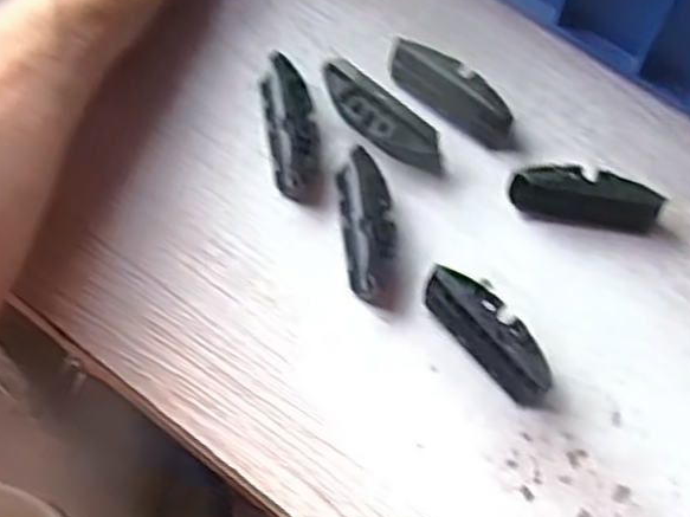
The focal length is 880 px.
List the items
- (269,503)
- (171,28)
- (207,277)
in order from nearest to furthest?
(269,503)
(207,277)
(171,28)

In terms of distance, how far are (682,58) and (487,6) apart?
0.106 meters

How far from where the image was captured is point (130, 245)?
1.325ft

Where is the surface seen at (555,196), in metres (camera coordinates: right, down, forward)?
(0.099, -0.028, 0.414)

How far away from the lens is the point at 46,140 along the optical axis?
1.186 ft

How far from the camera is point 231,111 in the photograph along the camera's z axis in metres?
0.437

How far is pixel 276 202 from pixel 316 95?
2.26 inches

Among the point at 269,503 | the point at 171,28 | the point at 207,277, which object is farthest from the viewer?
the point at 171,28

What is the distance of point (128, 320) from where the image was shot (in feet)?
1.266

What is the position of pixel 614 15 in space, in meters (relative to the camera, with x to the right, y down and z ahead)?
(0.132, -0.118, 0.441)

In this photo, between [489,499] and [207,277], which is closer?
[489,499]

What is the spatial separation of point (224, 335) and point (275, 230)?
5.8cm

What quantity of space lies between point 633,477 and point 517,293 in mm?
95

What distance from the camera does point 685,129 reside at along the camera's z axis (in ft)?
1.474

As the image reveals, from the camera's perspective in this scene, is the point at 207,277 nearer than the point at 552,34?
Yes

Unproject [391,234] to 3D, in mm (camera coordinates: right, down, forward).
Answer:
(21, -10, 403)

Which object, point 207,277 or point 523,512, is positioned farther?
point 207,277

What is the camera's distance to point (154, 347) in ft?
1.249

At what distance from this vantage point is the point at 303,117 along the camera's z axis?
1.393ft

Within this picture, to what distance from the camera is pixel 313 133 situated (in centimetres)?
42.4

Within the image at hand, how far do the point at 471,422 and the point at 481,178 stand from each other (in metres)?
0.122

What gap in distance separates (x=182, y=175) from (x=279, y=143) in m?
0.048

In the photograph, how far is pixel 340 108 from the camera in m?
0.428
